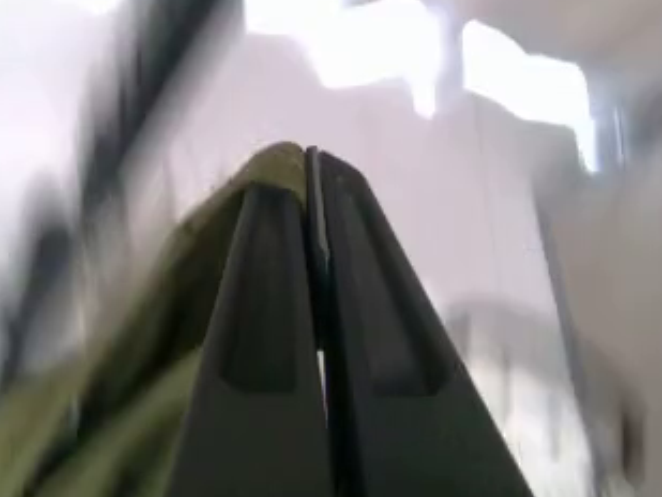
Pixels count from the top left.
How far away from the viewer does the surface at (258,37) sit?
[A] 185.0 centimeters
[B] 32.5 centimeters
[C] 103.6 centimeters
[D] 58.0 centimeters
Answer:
C
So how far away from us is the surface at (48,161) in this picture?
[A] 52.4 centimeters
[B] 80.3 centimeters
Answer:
B
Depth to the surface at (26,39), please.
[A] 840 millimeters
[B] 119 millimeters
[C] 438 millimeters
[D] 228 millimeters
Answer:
A
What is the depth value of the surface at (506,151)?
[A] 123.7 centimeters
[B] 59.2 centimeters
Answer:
A
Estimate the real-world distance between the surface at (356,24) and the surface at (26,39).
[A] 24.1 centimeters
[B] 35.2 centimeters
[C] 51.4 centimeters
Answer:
C
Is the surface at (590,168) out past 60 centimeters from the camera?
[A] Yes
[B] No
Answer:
A
